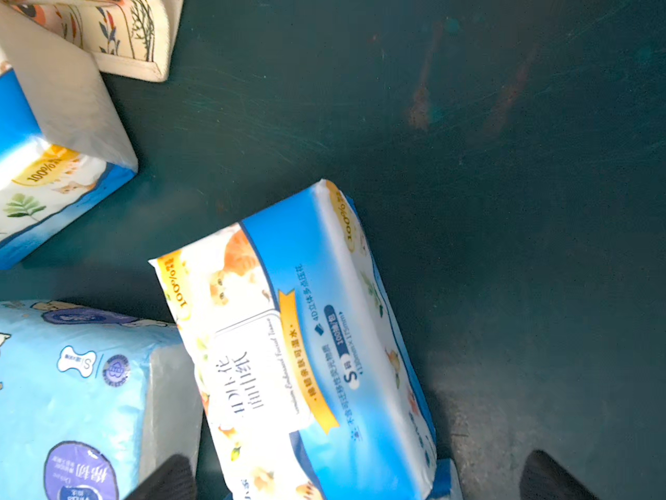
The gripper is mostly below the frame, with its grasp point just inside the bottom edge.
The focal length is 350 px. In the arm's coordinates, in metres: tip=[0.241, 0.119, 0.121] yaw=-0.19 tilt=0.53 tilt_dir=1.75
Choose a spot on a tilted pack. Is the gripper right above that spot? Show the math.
Tilted pack: at (303, 361)
Going straight down, the gripper lands at: (375, 419)
Offset right in the image: about -0.029 m
Offset up in the image: about 0.021 m
Image right, in the arm's axes = (cos(yaw), sin(yaw)) = (cos(-0.19), sin(-0.19)) = (0.982, -0.189)
Image up, in the arm's axes = (-sin(yaw), cos(yaw)) = (0.189, 0.982)
Move = offset right * image right + offset up * image up = -0.029 * (0.982, -0.189) + 0.021 * (0.189, 0.982) = (-0.025, 0.026) m
Goal = tip + move = (0.241, 0.119) + (-0.025, 0.026) = (0.216, 0.145) m
Length of the move = sqrt((-0.025)^2 + 0.026^2) = 0.036 m
Lined up (within 0.02 m)? 0.036 >= 0.02, so no
